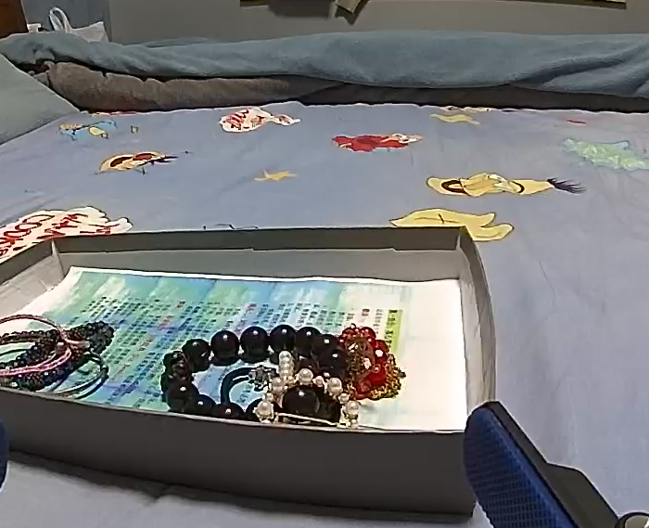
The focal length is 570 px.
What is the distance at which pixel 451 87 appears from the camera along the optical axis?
112.7 centimetres

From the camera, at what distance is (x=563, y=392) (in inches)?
9.01

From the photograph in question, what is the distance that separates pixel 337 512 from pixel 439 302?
0.166 meters

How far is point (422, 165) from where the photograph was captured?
66.2 cm

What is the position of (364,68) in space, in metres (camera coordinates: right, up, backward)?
(0.094, 0.413, -1.168)

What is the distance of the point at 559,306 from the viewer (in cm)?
30.2

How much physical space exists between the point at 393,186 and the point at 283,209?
0.122 metres

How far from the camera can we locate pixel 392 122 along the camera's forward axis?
37.43 inches

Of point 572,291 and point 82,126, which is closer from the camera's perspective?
point 572,291

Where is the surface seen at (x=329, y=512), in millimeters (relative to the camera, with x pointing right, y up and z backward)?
(4, -82, -177)

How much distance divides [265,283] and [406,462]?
20.5cm

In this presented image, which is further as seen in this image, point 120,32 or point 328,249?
point 120,32

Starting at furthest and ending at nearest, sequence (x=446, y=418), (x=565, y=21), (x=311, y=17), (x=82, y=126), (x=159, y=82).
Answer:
(x=311, y=17)
(x=565, y=21)
(x=159, y=82)
(x=82, y=126)
(x=446, y=418)

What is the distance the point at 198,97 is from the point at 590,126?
825mm

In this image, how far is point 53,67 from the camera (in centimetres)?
129.5

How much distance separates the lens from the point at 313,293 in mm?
339

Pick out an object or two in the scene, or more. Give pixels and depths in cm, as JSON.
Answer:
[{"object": "shallow grey box", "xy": [237, 465], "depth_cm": 18.0}]

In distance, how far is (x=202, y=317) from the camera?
0.322 m
